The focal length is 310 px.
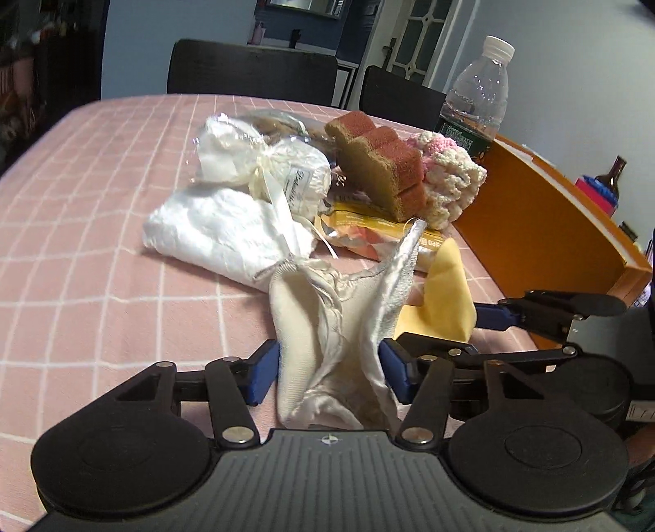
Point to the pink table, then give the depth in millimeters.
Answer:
(82, 246), 190 millimeters

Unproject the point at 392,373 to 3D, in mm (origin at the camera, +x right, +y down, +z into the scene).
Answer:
(25, 40, 116)

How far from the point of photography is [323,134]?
314 mm

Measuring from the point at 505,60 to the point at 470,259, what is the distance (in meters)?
0.231

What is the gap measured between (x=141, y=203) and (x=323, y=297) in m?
0.216

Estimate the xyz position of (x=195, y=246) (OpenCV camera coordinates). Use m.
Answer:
(-0.093, -0.018, 0.197)

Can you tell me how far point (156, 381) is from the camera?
82mm

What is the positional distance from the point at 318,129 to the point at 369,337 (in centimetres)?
27.2

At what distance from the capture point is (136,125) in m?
0.382

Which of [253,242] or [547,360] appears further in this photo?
[253,242]

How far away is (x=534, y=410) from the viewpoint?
0.059 meters

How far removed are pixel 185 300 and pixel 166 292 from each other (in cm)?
1.5

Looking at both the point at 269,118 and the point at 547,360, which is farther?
the point at 269,118

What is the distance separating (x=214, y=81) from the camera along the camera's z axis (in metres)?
0.574

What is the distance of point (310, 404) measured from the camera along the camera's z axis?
13.1cm

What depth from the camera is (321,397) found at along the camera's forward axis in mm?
133

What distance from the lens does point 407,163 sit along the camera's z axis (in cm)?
25.3

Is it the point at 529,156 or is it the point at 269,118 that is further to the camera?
the point at 529,156
